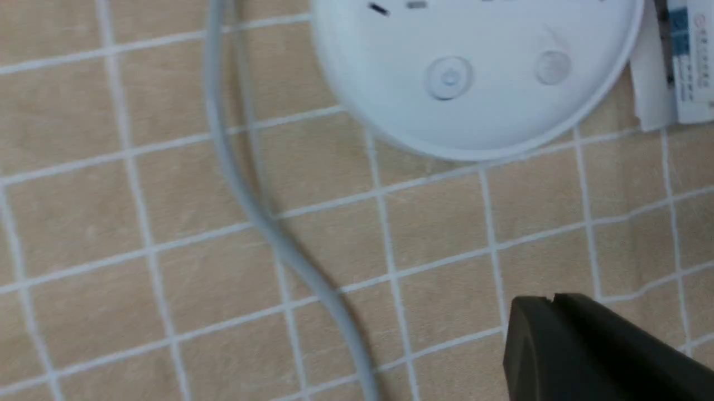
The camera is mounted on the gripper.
Distance of pixel x=251, y=82 relative to pixel x=603, y=205, in centimeters? Answer: 17.7 centimeters
What is the distance between the camera and pixel x=51, y=373, in centimeters? Answer: 20.8 centimeters
What distance is pixel x=679, y=147 from the camera at, in centimeters? Answer: 25.3 centimeters
is the camera less than 11 centimeters away from pixel x=251, y=82 Answer: no
How far is pixel x=361, y=240 from me, looking through this camera, in centimeters? Answer: 22.7 centimeters
How far does pixel x=102, y=173 lie from the point of view of this shot, in centimeters? Answer: 20.3 centimeters
Say which is nearer to the lens: pixel x=603, y=205 or pixel x=191, y=292. Answer: pixel x=191, y=292
